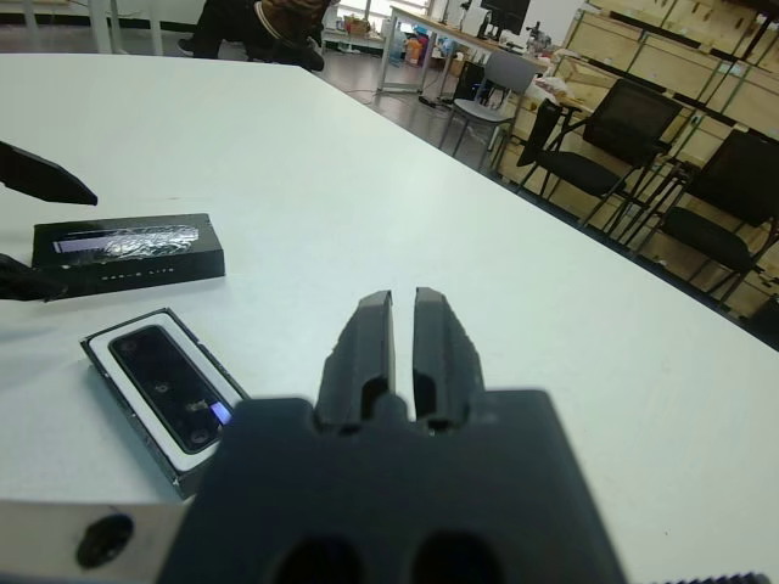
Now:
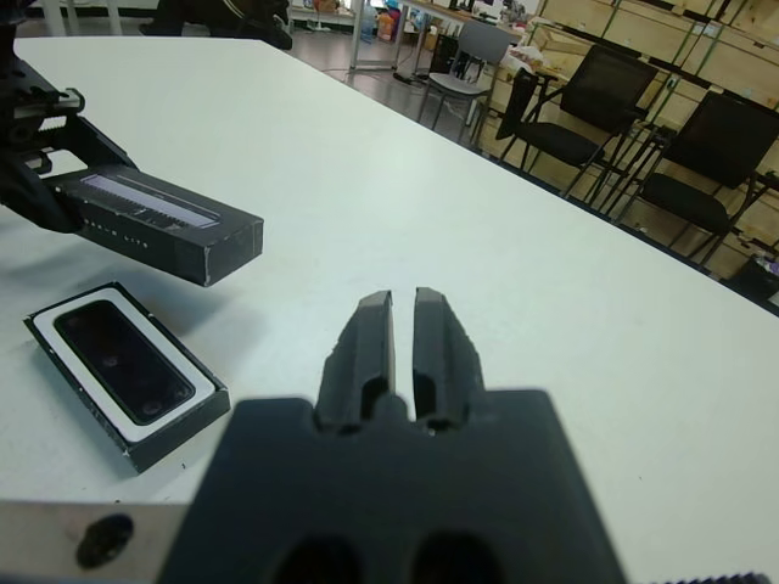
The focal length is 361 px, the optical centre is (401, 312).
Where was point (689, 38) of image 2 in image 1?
[715, 76]
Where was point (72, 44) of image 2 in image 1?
[117, 63]
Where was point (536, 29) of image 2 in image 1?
[562, 61]
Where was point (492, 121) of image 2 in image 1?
[514, 147]
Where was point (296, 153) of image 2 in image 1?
[331, 181]
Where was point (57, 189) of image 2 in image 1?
moved
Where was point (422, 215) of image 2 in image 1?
[451, 248]
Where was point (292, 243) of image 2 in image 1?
[327, 272]
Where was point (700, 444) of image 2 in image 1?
[723, 499]
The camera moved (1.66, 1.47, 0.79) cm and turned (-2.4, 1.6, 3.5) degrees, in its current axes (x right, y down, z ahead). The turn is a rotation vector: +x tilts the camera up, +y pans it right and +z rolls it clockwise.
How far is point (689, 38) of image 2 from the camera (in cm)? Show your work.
Match in image 1: (715, 76)
Lens distortion: too large to triangulate
Estimated depth ~ 180.4 cm
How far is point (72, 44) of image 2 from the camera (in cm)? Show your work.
Match in image 1: (117, 63)
Lens distortion: too large to triangulate
Estimated depth ~ 55.5 cm
